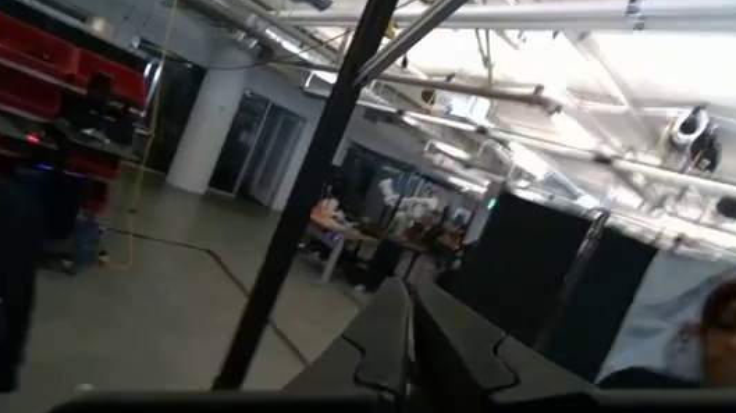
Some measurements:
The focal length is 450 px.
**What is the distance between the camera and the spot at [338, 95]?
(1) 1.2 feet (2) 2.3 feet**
(2)

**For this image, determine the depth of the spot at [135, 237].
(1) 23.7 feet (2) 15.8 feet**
(2)

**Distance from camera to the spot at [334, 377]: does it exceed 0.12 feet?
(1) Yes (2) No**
(1)

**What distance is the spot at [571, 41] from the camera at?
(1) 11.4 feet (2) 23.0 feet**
(1)

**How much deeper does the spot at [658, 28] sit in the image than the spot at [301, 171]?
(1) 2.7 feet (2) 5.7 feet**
(2)

